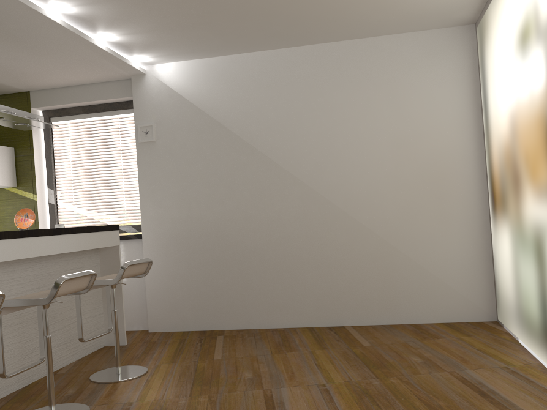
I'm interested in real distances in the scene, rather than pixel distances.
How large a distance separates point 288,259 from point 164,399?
2.21 m

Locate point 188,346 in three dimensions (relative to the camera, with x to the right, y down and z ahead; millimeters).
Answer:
(-758, 1267, 4863)

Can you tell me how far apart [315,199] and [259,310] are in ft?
4.06

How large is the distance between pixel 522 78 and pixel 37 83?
466 cm

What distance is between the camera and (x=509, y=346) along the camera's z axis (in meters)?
4.08

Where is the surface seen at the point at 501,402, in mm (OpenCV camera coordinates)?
(1248, 1085, 2951)

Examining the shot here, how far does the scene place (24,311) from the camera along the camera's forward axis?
4007mm

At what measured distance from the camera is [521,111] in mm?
3608

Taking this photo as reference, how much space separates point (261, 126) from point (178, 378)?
102 inches

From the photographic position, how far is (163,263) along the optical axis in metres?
5.58

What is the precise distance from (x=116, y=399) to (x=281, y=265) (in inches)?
88.5

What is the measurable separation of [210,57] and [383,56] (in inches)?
67.3

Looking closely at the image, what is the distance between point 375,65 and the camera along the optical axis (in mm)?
5192

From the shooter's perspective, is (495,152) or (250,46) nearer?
(495,152)

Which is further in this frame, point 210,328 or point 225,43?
point 210,328

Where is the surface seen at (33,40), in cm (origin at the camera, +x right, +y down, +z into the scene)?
(-194, -133, 442)

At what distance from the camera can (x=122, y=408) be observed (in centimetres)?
331

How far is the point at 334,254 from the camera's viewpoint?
17.2ft

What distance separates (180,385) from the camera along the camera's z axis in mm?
3691

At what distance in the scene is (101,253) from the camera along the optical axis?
513cm

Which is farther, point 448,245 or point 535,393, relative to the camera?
point 448,245

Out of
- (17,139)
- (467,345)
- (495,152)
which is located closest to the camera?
(467,345)

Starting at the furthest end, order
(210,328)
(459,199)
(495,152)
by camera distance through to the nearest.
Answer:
(210,328)
(459,199)
(495,152)
